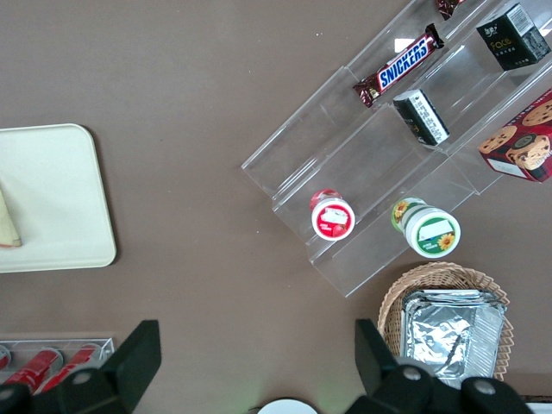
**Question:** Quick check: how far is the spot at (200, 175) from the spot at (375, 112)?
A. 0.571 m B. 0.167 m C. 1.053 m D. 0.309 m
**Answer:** D

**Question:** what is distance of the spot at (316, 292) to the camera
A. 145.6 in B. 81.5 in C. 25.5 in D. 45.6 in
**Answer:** C

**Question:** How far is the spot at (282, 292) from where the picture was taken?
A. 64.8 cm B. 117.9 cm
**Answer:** A

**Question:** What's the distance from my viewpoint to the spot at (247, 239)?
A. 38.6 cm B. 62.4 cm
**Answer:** B

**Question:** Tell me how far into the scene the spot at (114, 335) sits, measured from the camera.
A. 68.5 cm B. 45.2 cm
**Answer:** A

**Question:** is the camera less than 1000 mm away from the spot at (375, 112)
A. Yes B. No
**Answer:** A

